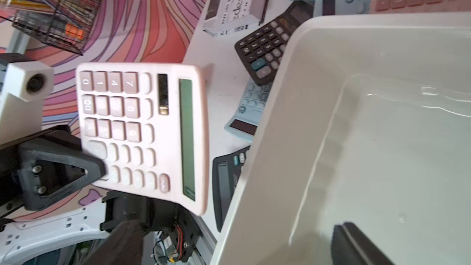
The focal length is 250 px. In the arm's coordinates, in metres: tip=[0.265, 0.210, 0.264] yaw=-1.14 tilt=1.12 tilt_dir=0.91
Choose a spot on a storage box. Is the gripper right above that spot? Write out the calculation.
Storage box: pixel (283, 112)
Spot straight below the gripper: (408, 234)
Offset right in the image ≈ -0.060 m
Offset up in the image ≈ 0.105 m
Image right, in the arm's axes = (cos(yaw), sin(yaw)) = (cos(-1.14), sin(-1.14)) = (0.418, -0.909)
Image up, in the arm's axes = (-sin(yaw), cos(yaw)) = (0.909, 0.418)
Move = offset right × image right + offset up × image up = -0.060 × (0.418, -0.909) + 0.105 × (0.909, 0.418) = (0.070, 0.098) m
Goal = tip + move = (0.265, 0.210) + (0.070, 0.098) = (0.335, 0.308) m
Distance to move = √(0.070² + 0.098²) = 0.120 m
Lined up (within 0.02 m)? 0.120 ≥ 0.02, so no
